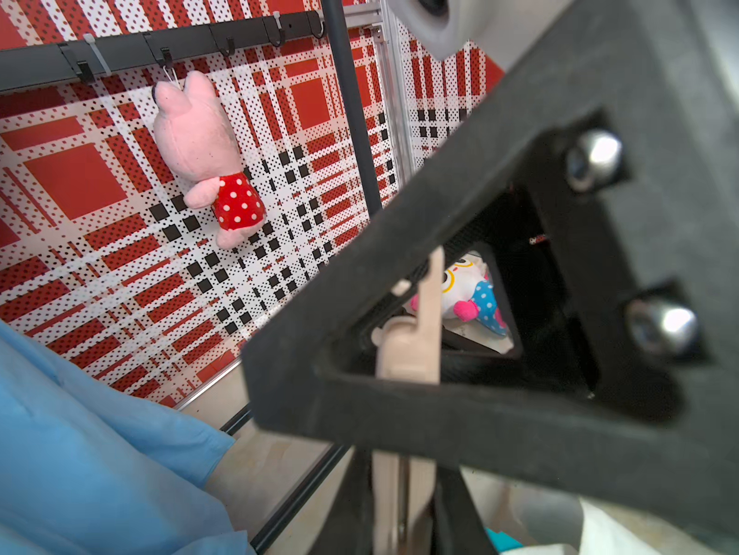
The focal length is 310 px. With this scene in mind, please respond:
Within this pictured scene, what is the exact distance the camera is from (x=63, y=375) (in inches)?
12.61

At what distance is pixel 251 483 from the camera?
16.87 inches

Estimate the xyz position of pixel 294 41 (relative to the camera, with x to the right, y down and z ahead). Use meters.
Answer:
(-0.124, -0.376, 0.541)

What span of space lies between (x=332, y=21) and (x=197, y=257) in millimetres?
403

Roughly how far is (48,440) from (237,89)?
0.47 metres

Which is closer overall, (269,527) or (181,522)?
(181,522)

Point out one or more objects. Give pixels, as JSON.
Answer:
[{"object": "beige clothespin", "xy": [408, 345]}]

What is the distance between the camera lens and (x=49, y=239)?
43.1cm

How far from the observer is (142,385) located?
56.4cm

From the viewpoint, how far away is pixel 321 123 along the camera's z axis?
0.63m

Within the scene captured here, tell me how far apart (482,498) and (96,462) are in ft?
1.20

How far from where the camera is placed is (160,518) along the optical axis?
297 millimetres

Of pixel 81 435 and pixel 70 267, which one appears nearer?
pixel 81 435

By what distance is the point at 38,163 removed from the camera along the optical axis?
402mm

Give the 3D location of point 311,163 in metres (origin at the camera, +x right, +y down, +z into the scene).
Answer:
(-0.111, -0.217, 0.642)

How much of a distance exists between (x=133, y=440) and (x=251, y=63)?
507 mm

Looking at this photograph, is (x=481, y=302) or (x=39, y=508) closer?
(x=39, y=508)

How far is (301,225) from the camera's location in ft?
2.21
